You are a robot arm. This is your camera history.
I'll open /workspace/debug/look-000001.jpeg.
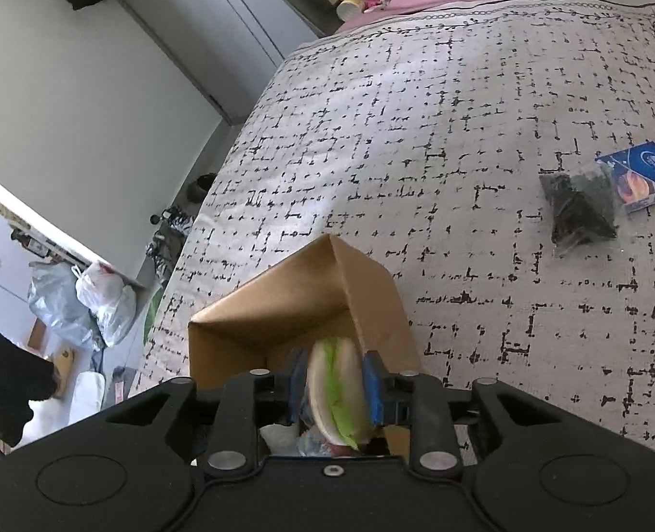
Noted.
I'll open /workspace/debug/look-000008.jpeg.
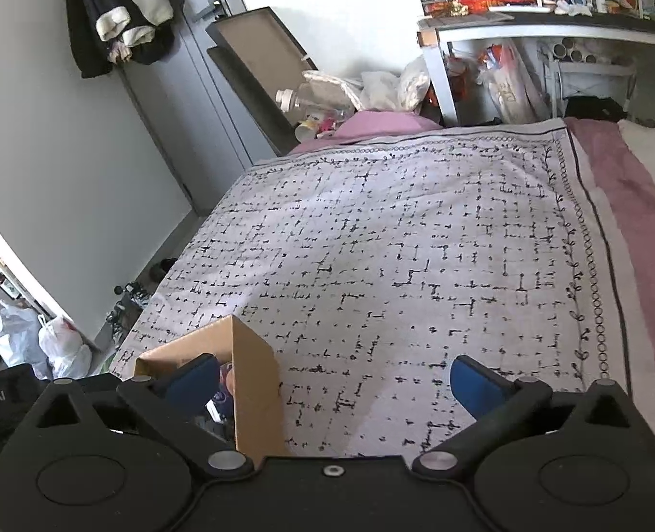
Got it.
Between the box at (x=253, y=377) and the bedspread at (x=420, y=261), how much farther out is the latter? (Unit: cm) My estimate is 11.2 cm.
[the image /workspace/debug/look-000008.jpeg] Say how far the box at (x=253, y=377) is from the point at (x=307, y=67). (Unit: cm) Estimated: 112.3 cm.
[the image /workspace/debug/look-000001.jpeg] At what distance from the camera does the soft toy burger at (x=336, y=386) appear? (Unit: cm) The camera is 12.6 cm from the soft toy burger at (x=336, y=386).
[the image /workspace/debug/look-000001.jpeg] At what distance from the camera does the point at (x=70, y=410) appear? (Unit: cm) That's 118.7 cm.
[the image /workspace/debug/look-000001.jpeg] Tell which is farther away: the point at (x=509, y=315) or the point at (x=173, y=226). The point at (x=173, y=226), it's more distant.
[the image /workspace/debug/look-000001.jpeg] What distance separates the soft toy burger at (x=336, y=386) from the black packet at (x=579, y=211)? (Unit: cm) My estimate is 21.0 cm.
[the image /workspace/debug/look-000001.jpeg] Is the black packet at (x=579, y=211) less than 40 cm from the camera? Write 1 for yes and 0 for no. 1
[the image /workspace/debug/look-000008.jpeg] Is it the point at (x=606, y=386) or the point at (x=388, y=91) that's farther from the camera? That would be the point at (x=388, y=91).
